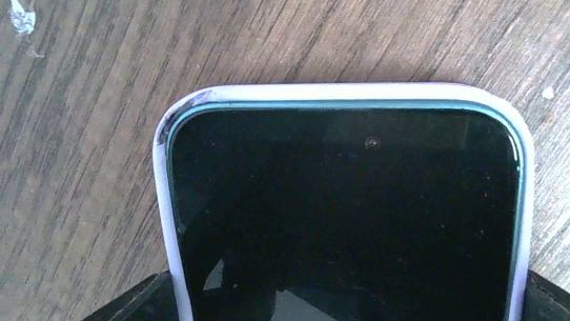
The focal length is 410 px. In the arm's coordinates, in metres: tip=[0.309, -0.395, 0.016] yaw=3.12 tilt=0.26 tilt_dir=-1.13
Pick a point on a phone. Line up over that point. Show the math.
Phone: at (347, 221)
Where the gripper would land: (343, 295)
Offset right in the picture: about 0.002 m
Offset up in the picture: about 0.021 m
Picture right, in the arm's axes = (cos(yaw), sin(yaw)) = (cos(3.12), sin(3.12)) = (-1.000, 0.022)
Picture up, in the arm's axes = (-sin(yaw), cos(yaw)) = (-0.022, -1.000)
Move = offset right * picture right + offset up * picture up = 0.002 * (-1.000, 0.022) + 0.021 * (-0.022, -1.000) = (-0.002, -0.021) m
New position = tip + move = (0.309, -0.395) + (-0.002, -0.021) = (0.307, -0.416) m
Distance to move = sqrt((-0.002)^2 + (-0.021)^2) = 0.021 m
Already lined up (within 0.02 m)? 0.021 >= 0.02, so no
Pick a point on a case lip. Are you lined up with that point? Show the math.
Case lip: at (475, 99)
Where the gripper would land: (343, 295)
Offset right in the picture: about 0.026 m
Offset up in the picture: about 0.047 m
Picture right, in the arm's axes = (cos(yaw), sin(yaw)) = (cos(3.12), sin(3.12)) = (-1.000, 0.022)
Picture up, in the arm's axes = (-sin(yaw), cos(yaw)) = (-0.022, -1.000)
Move = offset right * picture right + offset up * picture up = 0.026 * (-1.000, 0.022) + 0.047 * (-0.022, -1.000) = (-0.027, -0.046) m
New position = tip + move = (0.309, -0.395) + (-0.027, -0.046) = (0.282, -0.441) m
Distance to move = sqrt((-0.027)^2 + (-0.046)^2) = 0.053 m
Lined up (within 0.02 m)? 0.053 >= 0.02, so no
